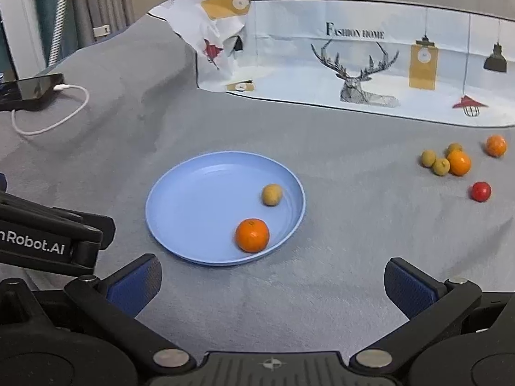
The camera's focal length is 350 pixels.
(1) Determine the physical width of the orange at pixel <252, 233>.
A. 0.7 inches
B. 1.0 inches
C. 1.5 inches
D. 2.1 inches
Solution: C. 1.5 inches
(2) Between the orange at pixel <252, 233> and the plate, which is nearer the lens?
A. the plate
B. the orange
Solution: B. the orange
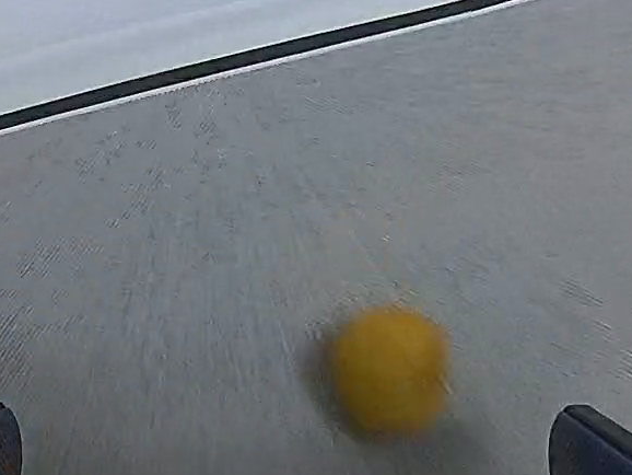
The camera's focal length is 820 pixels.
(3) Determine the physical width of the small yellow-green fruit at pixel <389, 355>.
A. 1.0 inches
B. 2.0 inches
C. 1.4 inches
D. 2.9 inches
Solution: A. 1.0 inches
